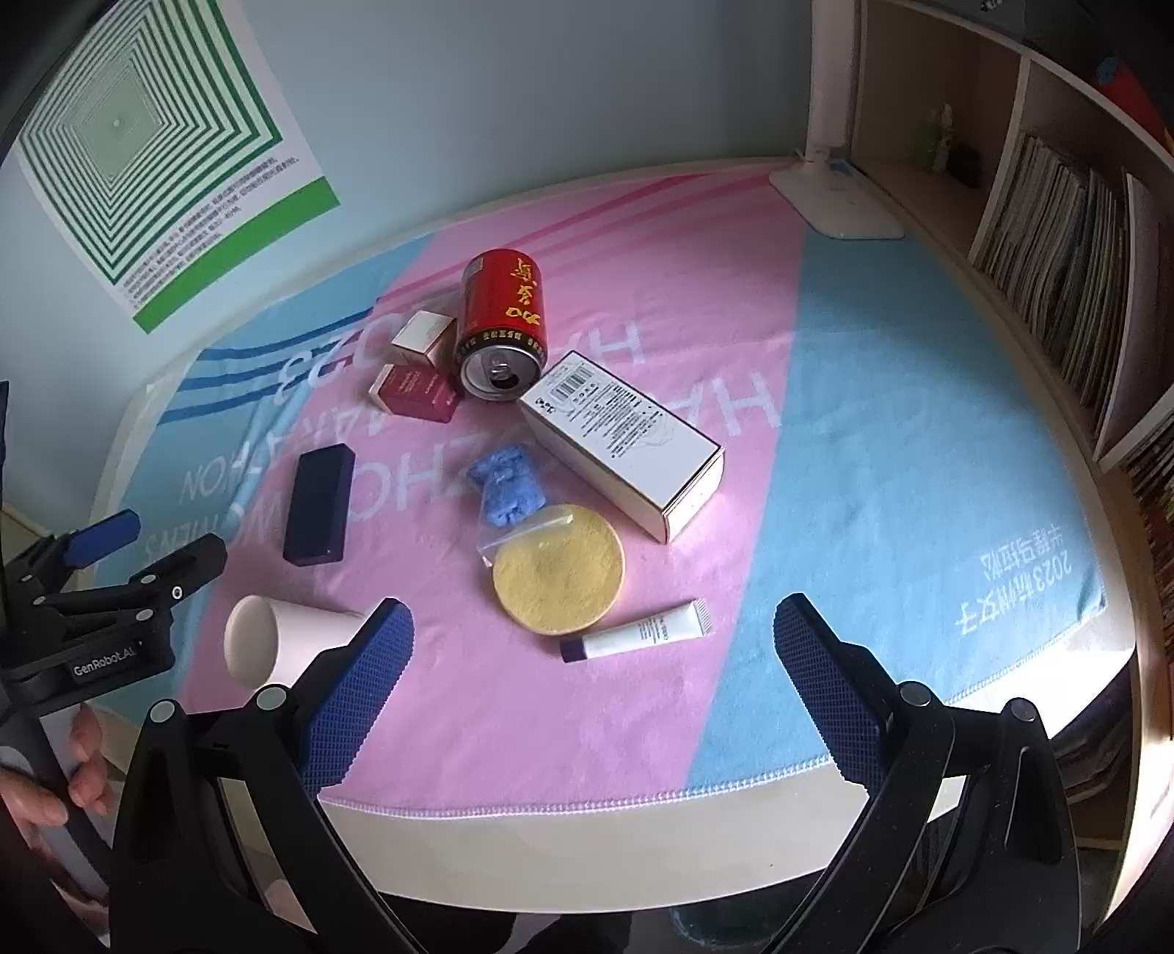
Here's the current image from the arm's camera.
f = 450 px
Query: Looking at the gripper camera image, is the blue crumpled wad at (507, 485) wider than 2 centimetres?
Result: Yes.
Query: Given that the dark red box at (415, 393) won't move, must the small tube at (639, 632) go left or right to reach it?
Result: Left.
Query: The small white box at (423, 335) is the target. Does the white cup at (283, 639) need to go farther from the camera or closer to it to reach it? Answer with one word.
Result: Farther.
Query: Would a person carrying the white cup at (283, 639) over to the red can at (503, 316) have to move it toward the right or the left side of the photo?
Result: Right.
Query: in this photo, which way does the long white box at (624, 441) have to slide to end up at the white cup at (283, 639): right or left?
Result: Left.
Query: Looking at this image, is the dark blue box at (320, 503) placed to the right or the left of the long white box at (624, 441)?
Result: Left.
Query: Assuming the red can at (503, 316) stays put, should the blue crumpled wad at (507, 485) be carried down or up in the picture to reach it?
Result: Up.
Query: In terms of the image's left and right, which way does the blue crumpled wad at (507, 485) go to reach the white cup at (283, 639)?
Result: Left.
